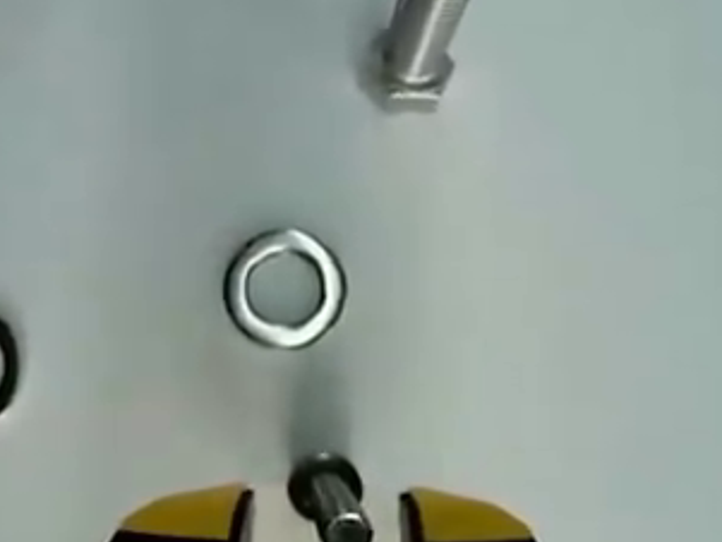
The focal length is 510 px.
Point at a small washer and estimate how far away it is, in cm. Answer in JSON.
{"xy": [298, 243], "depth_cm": 15.1}
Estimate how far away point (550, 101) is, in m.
0.17
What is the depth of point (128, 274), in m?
0.15
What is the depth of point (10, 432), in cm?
13.5
